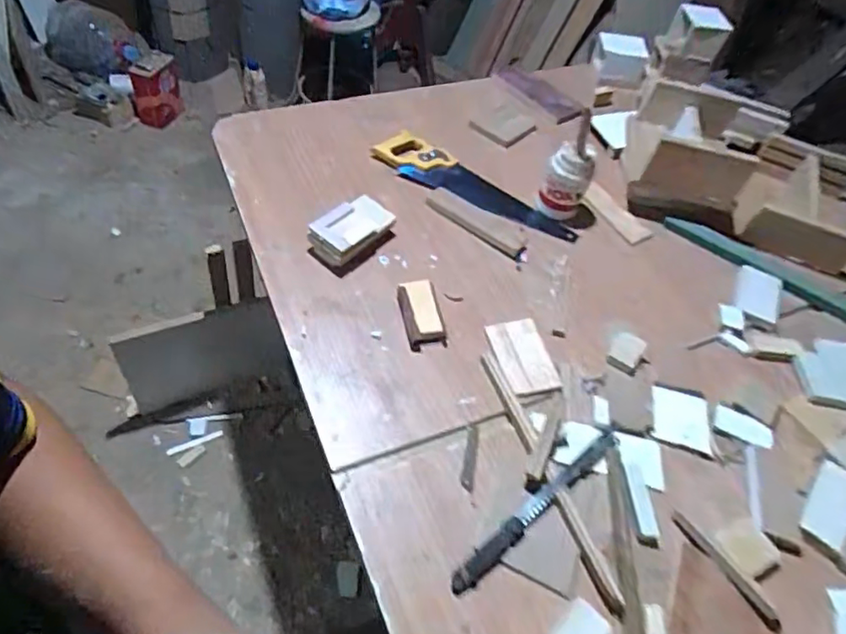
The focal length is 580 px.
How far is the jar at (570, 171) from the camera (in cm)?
102.6
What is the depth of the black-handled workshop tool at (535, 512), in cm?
71.6
